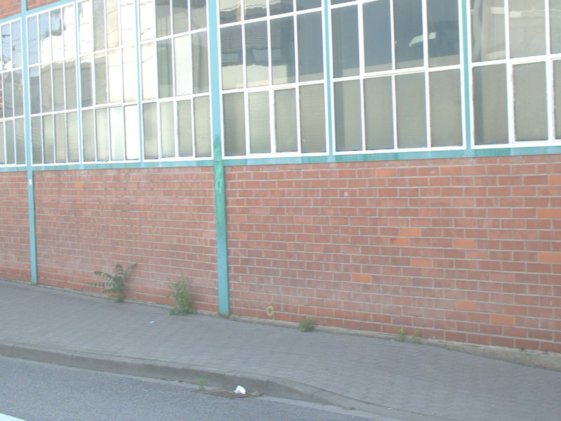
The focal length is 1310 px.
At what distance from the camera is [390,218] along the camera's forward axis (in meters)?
11.2

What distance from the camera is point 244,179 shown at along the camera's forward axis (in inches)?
501

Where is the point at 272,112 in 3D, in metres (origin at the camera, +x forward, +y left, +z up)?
(13.67, 0.09, 1.01)

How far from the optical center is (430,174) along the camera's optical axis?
10759 millimetres

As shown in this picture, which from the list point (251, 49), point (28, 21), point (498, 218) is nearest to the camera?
point (498, 218)

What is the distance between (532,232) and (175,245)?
5.07 m

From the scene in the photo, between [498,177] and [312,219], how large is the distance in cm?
226

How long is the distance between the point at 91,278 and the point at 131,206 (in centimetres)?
143

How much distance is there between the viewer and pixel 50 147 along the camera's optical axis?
16671mm

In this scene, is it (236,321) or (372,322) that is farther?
(236,321)

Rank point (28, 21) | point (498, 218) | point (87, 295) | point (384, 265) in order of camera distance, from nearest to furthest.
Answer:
point (498, 218), point (384, 265), point (87, 295), point (28, 21)

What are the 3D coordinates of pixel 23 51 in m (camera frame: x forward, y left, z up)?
(17.48, 3.44, 2.12)

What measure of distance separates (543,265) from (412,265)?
143cm

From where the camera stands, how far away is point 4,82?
59.6 feet

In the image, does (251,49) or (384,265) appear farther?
(251,49)

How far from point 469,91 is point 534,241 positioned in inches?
51.9

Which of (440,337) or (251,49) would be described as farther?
(251,49)

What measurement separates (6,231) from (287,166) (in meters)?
7.40

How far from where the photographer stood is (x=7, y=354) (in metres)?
12.5

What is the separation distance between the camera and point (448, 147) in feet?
36.1

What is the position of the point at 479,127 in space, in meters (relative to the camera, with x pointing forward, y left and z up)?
(10.26, -1.56, 0.65)

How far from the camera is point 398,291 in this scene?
11110mm

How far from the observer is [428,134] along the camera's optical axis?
11.5 m
